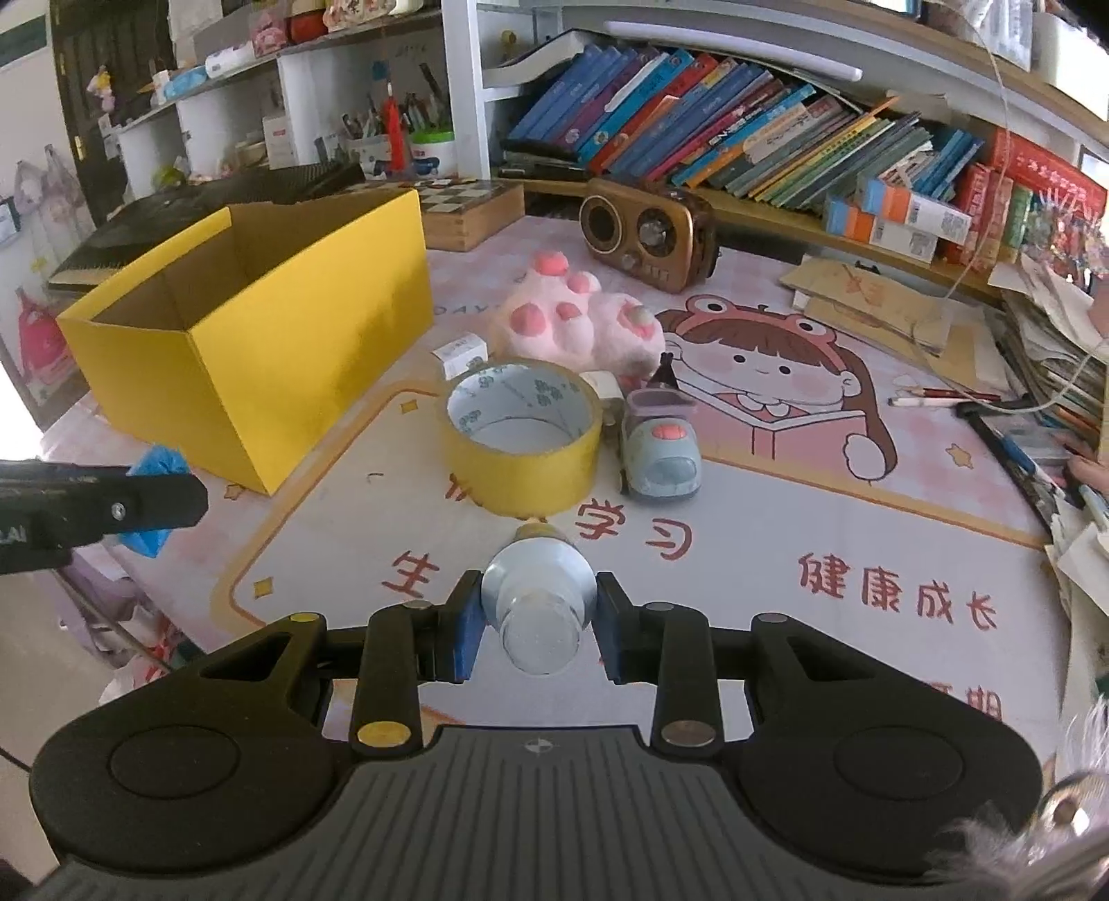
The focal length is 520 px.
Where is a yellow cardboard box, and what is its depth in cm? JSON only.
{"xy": [236, 339], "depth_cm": 23.2}
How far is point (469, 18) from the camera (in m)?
0.45
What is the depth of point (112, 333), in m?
0.23
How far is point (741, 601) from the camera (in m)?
0.23
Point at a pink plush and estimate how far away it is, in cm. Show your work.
Position in the image: (560, 317)
Edges: (508, 298), (662, 333)
Size in the image = sqrt((662 - 508)^2 + (333 - 298)^2) = 158 px
Real size: about 9.8 cm
Depth = focal length * real size / size in the image = 520 * 9.8 / 158 = 32.3 cm
